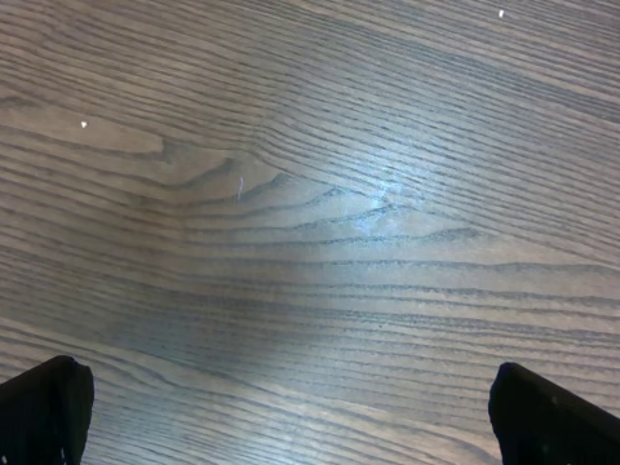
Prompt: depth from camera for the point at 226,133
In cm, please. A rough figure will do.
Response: 23 centimeters

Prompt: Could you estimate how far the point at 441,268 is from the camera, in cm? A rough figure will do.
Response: 25 centimeters

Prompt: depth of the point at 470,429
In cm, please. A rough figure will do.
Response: 26 centimeters

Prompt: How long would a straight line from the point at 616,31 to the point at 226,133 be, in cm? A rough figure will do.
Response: 23 centimeters

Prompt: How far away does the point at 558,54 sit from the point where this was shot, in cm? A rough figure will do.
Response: 25 centimeters

